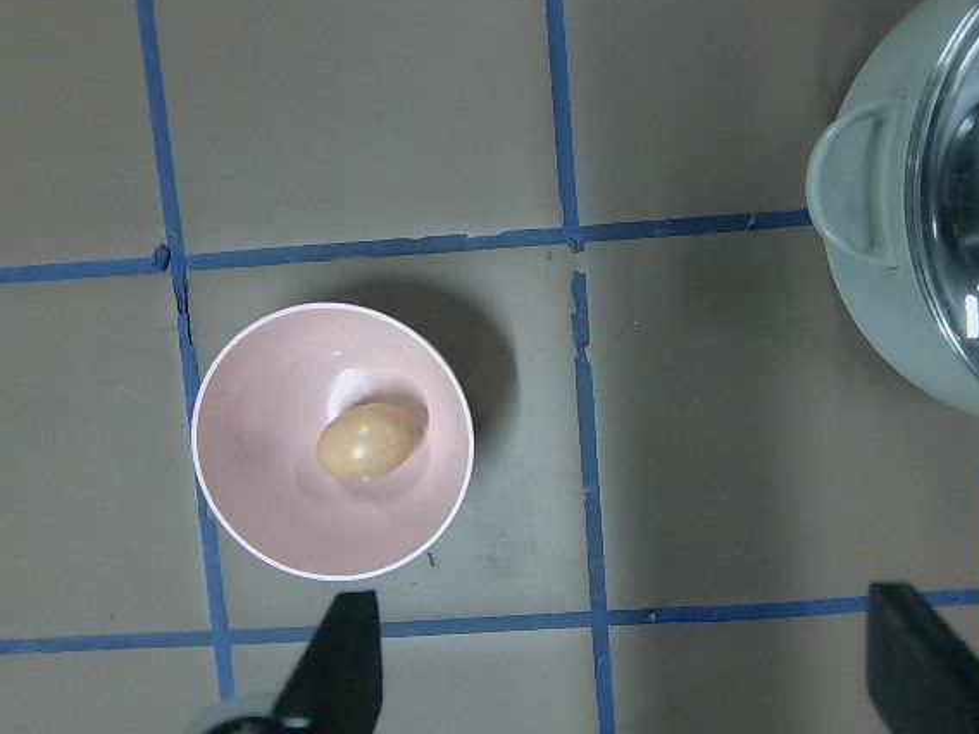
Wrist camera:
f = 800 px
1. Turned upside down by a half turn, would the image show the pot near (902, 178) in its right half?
no
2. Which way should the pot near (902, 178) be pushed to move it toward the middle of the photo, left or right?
left
